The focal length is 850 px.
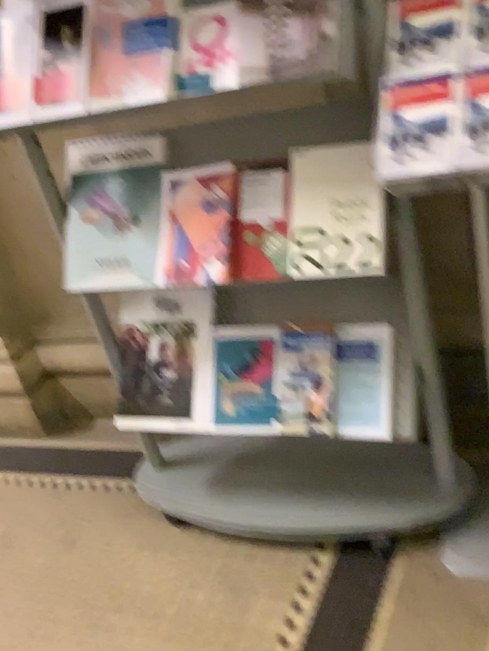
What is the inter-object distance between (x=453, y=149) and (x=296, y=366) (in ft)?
1.91

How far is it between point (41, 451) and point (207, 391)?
0.86 metres

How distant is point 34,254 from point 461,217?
49.2 inches

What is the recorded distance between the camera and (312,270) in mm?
1388

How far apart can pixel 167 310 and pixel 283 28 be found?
667 millimetres

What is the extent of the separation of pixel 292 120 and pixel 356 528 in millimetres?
788

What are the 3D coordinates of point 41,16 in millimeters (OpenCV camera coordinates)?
(-342, -521, 1460)

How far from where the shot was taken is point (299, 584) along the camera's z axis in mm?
1666

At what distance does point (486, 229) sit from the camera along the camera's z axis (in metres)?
1.29

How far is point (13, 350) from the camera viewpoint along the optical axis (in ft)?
7.67

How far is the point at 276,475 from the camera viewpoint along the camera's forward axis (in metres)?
1.88

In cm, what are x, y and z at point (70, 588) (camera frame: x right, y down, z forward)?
(-38, 57, 182)

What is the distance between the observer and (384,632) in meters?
1.50

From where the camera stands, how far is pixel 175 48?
1.34 metres

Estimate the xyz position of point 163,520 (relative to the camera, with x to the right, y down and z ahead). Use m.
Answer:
(-0.19, 0.45, 1.93)

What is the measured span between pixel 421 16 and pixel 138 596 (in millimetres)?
1220

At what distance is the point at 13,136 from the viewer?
1.98m

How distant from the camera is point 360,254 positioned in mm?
1364
